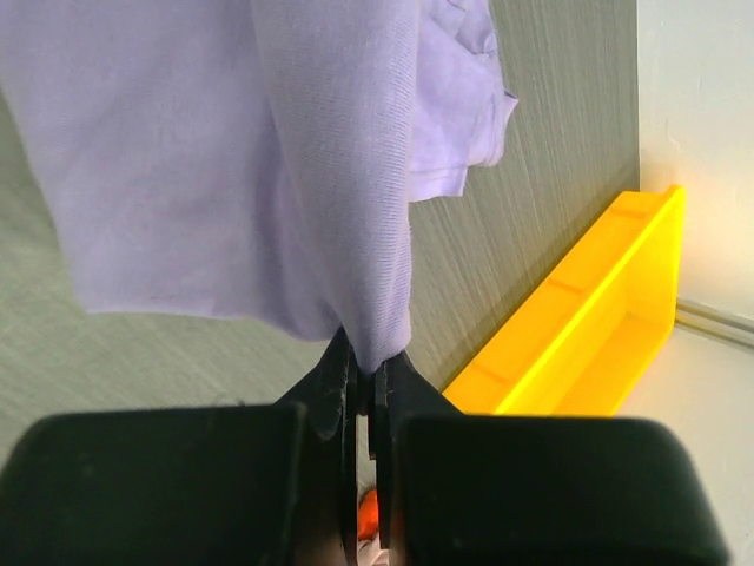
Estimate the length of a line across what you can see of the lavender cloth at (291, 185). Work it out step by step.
True size ~ 24.6 cm
Endpoints: (40, 185), (462, 185)
Size in pixels = 462 - 40 = 422 px
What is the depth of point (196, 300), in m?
0.22
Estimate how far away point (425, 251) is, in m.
0.35
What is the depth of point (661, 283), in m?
0.59
